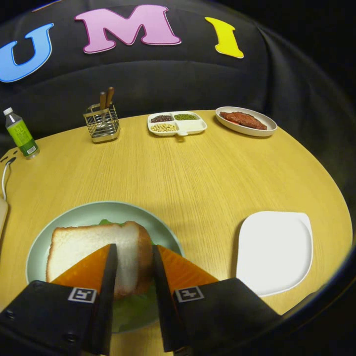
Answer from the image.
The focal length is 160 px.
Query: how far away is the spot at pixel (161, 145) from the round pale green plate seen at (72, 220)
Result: Roughly 26.3 centimeters
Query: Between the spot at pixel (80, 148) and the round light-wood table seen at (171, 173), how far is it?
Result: Roughly 27.4 centimeters
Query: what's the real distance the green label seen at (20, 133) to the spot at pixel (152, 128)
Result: Roughly 40.6 centimeters
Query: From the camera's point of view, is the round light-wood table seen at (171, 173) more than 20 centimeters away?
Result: Yep
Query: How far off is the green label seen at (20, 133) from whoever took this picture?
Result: Roughly 29.4 centimeters
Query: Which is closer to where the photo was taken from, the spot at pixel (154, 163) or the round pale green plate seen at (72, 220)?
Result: The round pale green plate seen at (72, 220)
